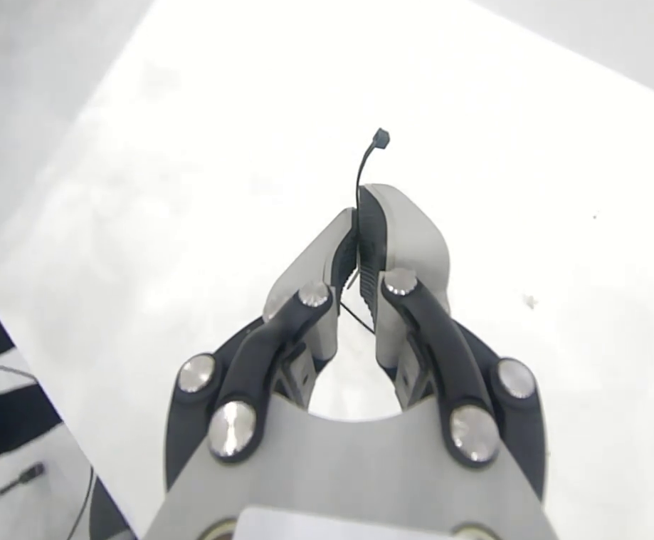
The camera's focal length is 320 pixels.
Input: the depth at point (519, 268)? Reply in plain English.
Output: Point (519, 268) appears at a camera distance of 24.1 centimeters.
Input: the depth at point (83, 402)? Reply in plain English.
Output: Point (83, 402) appears at a camera distance of 40.5 centimeters.
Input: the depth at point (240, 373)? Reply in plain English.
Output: Point (240, 373) appears at a camera distance of 7.3 centimeters.
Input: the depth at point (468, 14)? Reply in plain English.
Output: Point (468, 14) appears at a camera distance of 23.3 centimeters.
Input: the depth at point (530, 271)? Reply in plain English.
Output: Point (530, 271) appears at a camera distance of 23.9 centimeters.
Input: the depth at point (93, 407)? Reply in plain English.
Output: Point (93, 407) appears at a camera distance of 40.1 centimeters.
